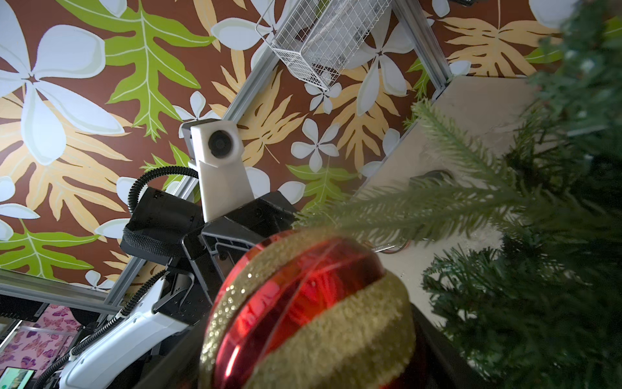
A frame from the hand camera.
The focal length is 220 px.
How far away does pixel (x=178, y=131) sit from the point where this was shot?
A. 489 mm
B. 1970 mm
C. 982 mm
A. 489 mm
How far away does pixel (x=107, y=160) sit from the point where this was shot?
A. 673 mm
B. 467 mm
B. 467 mm
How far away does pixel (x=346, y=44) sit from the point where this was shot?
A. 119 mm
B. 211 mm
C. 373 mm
C. 373 mm
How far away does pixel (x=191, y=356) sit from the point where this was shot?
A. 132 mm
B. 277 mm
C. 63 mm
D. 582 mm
C. 63 mm
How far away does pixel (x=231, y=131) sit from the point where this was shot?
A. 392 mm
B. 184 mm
B. 184 mm
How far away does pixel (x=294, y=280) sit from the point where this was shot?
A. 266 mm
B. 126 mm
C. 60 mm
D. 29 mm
C. 60 mm
